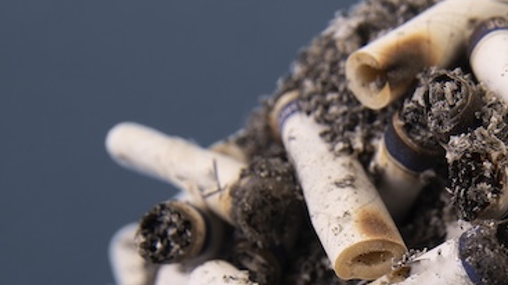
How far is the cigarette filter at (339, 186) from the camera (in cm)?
30.9
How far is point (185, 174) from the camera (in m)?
0.368
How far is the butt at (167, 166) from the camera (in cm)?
37.2
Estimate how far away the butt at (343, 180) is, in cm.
30.9
